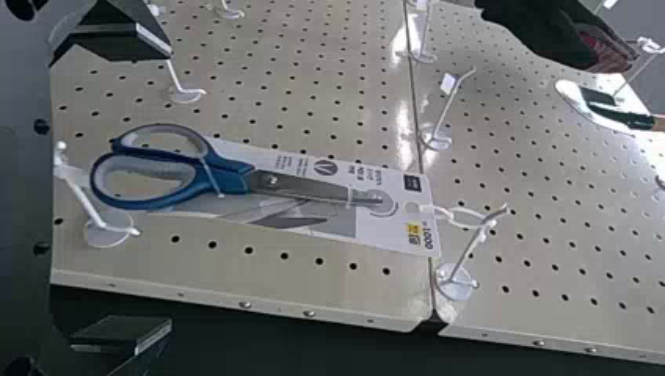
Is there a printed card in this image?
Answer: yes
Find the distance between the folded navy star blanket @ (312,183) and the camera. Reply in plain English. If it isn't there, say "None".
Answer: None
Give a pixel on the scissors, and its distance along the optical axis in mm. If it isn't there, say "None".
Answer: (188,168), 204 mm
